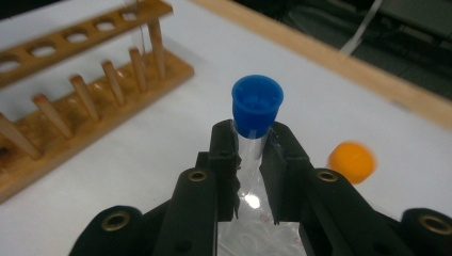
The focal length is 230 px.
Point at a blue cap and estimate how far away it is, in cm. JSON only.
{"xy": [256, 104], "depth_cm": 6.4}
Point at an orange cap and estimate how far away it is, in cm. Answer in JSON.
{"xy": [353, 160], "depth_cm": 11.8}
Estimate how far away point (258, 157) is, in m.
0.091
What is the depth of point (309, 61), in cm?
36.7
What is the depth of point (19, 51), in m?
0.193
